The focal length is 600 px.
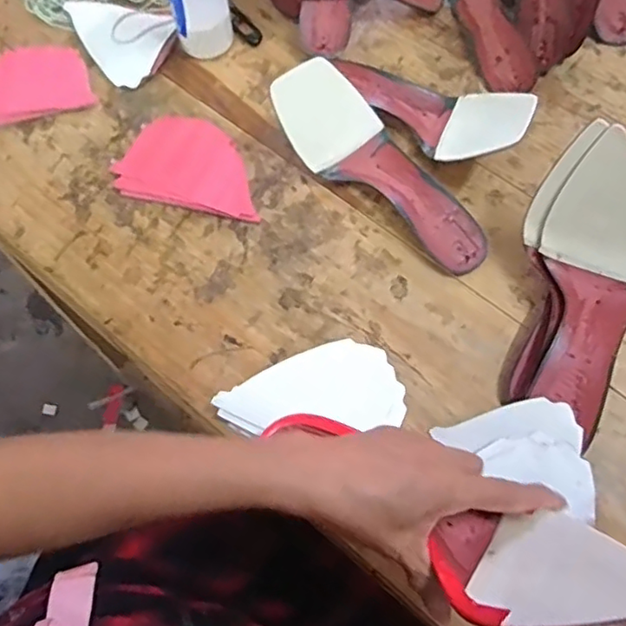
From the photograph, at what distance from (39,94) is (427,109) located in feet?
1.307

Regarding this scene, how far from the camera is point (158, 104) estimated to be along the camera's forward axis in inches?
24.65

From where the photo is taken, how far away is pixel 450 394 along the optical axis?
0.501 m

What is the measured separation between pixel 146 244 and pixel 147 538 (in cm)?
26.7

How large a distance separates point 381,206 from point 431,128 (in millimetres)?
97

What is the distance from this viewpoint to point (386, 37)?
66.2 centimetres

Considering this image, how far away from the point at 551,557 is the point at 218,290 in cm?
33.9

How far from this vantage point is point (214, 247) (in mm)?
559

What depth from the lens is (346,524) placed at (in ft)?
1.130

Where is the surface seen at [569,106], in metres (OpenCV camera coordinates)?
(0.265, -0.214, 0.622)

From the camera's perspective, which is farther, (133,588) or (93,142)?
(93,142)

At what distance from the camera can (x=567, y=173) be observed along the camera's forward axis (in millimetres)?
493

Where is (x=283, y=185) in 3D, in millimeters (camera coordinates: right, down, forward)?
(-28, -124, 585)

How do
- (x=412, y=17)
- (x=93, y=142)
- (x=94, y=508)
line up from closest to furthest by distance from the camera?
(x=94, y=508) → (x=93, y=142) → (x=412, y=17)

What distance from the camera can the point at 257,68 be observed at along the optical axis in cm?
64.6

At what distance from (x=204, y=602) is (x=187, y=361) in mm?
210

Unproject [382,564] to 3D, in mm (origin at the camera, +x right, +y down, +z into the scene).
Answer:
(53, 191, 456)

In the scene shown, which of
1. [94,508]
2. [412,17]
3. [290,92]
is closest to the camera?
[94,508]

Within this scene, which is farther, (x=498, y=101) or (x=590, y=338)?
(x=498, y=101)

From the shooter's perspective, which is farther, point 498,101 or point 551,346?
point 498,101

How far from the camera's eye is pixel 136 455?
1.111 ft

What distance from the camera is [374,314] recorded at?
1.738 feet

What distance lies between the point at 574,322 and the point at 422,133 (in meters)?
0.232
